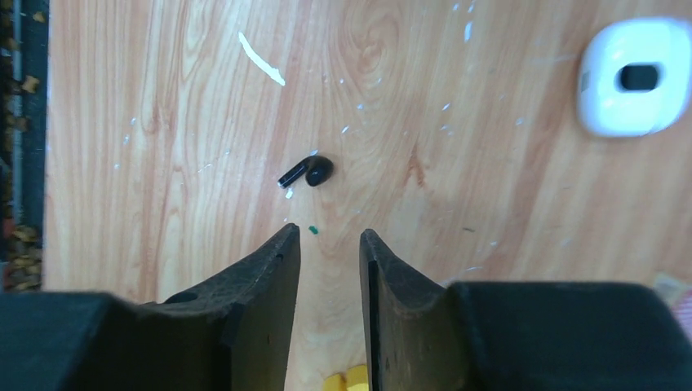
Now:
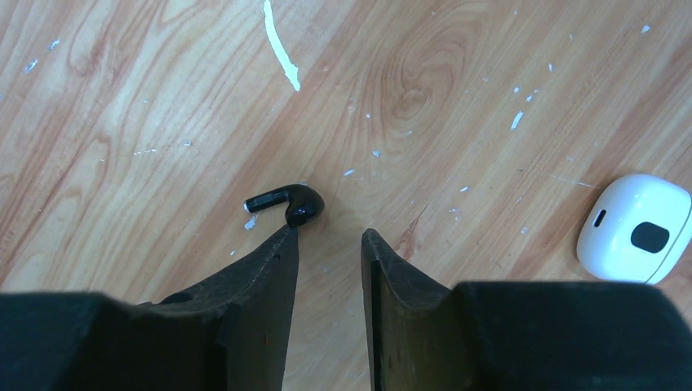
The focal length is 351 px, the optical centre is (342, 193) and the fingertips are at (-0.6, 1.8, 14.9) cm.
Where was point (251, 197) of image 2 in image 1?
[282, 174]
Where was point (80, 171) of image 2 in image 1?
[172, 195]
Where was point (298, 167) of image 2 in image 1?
[306, 140]
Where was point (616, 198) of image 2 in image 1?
[592, 56]
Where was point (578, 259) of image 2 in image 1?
[582, 126]
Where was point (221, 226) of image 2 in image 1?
[270, 202]
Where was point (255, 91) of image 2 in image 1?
[256, 98]
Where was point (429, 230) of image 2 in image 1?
[430, 150]
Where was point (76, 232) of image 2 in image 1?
[184, 237]
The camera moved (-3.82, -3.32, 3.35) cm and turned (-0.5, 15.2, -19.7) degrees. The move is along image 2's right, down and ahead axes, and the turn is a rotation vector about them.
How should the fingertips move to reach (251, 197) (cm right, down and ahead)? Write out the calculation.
Same point in image 1: (282, 174)
Lens distortion: small
With the camera's turn undone = (282, 174) rotated by (0.5, -15.2, 19.7) degrees = (193, 132)
Shift in y = 132 − 197 = -65 px
Pixels from centre = 132 − 193 = -61 px
Depth = (focal length × move down − pixels from centre × move ahead) / shift = (351 × (-3.32) − (-61) × 3.35) / (-65) = (-1165.32 − (-204.35)) / (-65) = -960.97 / (-65) = 14.8 cm
Right of the camera = (x − centre x) × depth / focal length = (251 − 342) × 14.8 / 351 = -3.8 cm
Down from the camera = (y − centre y) × depth / focal length = (197 − 193) × 14.8 / 351 = 0.2 cm
Offset = (right, down, depth) − fingertips = (-3.8, 0.2, 14.8) − (-0.6, 1.8, 14.9) = (-3.2, -1.6, -0.1) cm
Is that point where the fingertips would close? maybe
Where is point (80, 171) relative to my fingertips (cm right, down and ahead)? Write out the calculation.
Same point in image 1: (172, 195)
Lens distortion: small
With the camera's turn undone = (172, 195) rotated by (0.5, -15.2, 19.7) degrees = (51, 106)
Shift in y = 106 − 171 = -65 px
Pixels from centre = 106 − 193 = -87 px
Depth = (focal length × move down − pixels from centre × move ahead) / shift = (351 × (-3.32) − (-87) × 3.35) / (-65) = (-1165.32 − (-291.45)) / (-65) = -873.87 / (-65) = 13.4 cm
Right of the camera = (x − centre x) × depth / focal length = (80 − 342) × 13.4 / 351 = -10.0 cm
Down from the camera = (y − centre y) × depth / focal length = (171 − 193) × 13.4 / 351 = -0.8 cm
Offset = (right, down, depth) − fingertips = (-10.0, -0.8, 13.4) − (-0.6, 1.8, 14.9) = (-9.4, -2.6, -1.5) cm
Is that point where the fingertips would close? no
